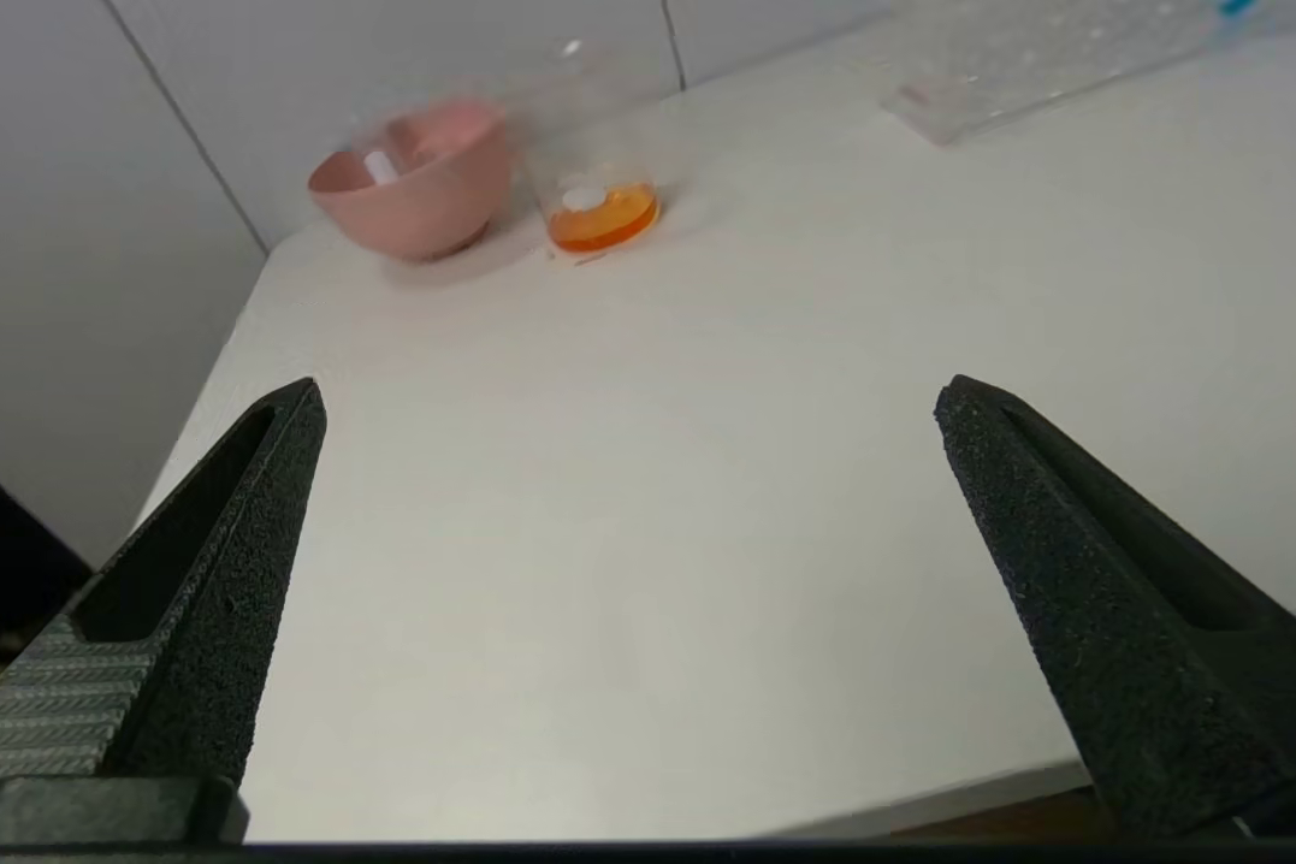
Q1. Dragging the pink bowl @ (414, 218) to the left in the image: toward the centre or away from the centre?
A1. away from the centre

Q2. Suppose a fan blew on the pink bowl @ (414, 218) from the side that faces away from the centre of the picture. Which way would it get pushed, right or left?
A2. right

